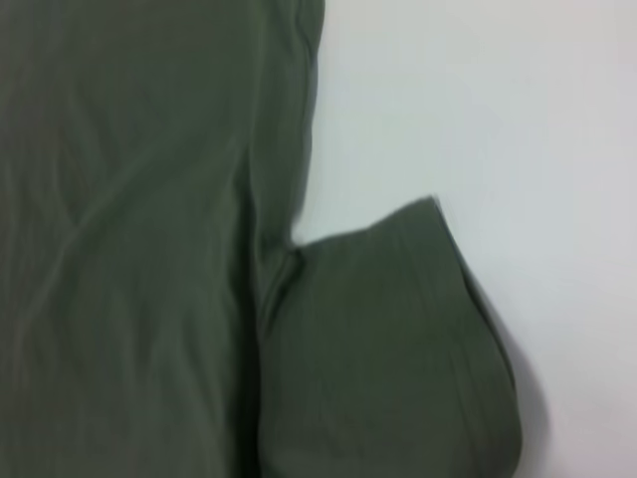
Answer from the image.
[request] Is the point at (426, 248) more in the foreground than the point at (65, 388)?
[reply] Yes.
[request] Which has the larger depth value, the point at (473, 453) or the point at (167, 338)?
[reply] point at (167, 338)
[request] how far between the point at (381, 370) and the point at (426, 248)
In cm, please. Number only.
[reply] 6.0
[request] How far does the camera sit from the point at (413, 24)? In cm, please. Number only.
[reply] 32.4
